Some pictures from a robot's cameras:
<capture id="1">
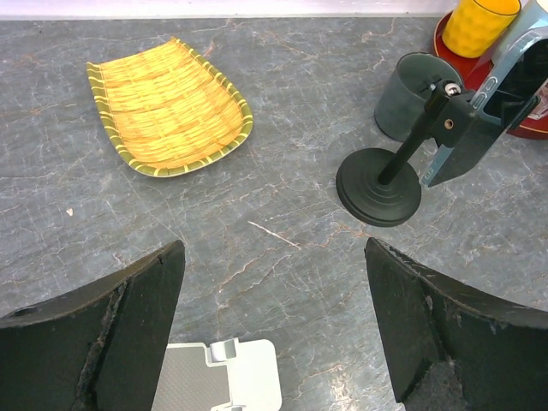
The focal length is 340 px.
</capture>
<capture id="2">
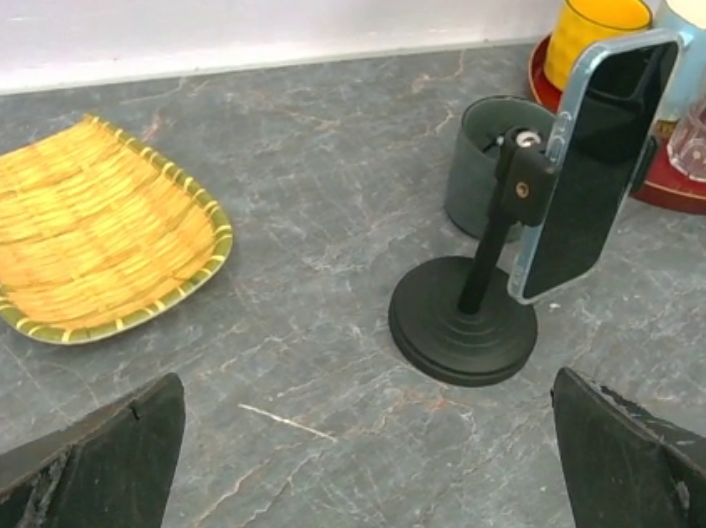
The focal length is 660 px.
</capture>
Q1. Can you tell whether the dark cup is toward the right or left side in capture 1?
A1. Right.

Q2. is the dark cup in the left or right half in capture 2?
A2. Right.

